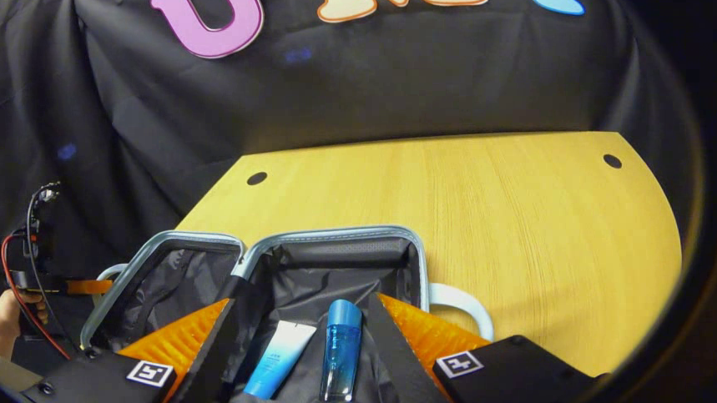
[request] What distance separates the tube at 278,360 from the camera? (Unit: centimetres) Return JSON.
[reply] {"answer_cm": 24.9}
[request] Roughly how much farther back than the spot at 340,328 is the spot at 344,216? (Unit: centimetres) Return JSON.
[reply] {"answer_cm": 20.4}
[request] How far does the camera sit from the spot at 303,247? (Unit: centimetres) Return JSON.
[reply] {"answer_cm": 34.9}
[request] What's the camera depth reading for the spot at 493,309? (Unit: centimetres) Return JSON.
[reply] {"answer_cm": 28.8}
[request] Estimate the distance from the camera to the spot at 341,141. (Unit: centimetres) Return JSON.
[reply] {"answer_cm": 65.5}
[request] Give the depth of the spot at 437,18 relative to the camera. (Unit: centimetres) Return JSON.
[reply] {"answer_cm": 42.2}
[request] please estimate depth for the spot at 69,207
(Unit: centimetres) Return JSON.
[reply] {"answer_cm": 48.8}
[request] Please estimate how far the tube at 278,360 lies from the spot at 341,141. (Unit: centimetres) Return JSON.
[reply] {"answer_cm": 55.6}
